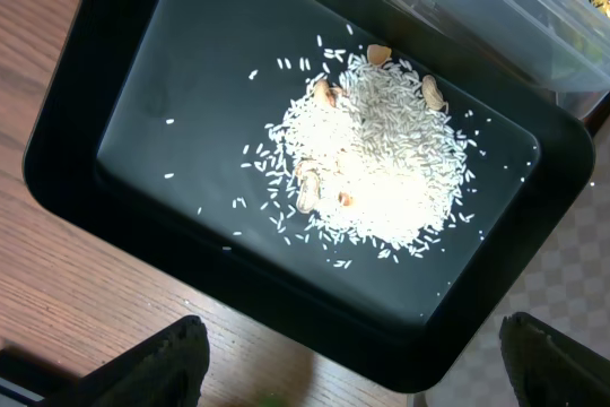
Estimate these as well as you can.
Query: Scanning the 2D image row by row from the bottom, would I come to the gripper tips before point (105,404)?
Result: no
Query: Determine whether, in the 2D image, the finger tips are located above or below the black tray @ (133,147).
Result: below
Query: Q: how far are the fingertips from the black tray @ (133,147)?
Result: 20.9 cm
